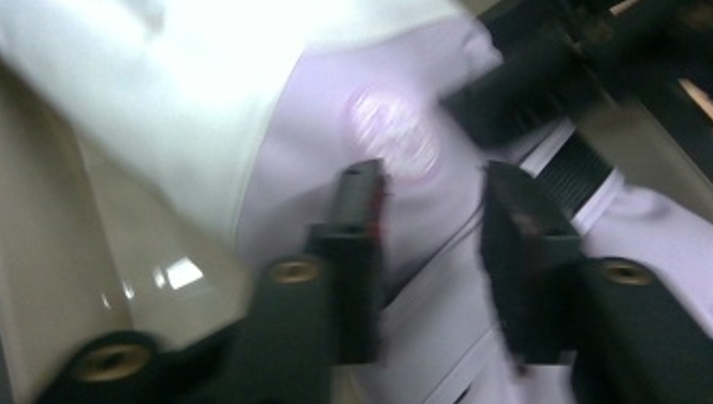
I want to know how far pixel x=73, y=105 is from the camera. A rough figure will do. Say it as you would aloud.

Twelve centimetres.

Give me the depth of pixel x=603, y=311. A rough figure will do. Say it as you would aloud.

Six centimetres.

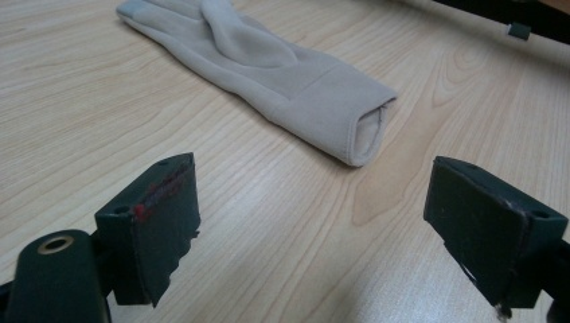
I want to know how far pixel x=332, y=259 is from the camera. A rough figure will do. Say it as you would aloud.

Thirteen centimetres.

Give me the depth of pixel x=49, y=245. A rough figure will do. Say it as you would aloud.

Six centimetres.

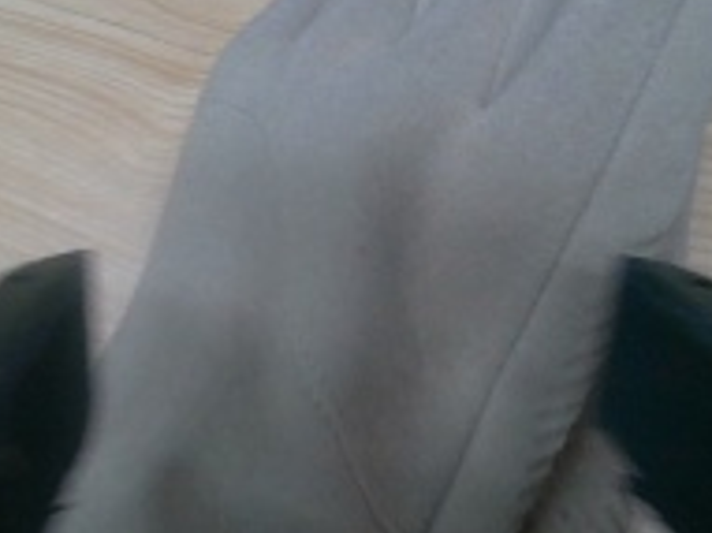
I want to know how far pixel x=605, y=132 is from the camera. A rough figure will do. Say it as you would aloud.

Thirteen centimetres.

Give me the depth of pixel x=654, y=214. A rough figure will do. Say it as you would aloud.

Twelve centimetres.

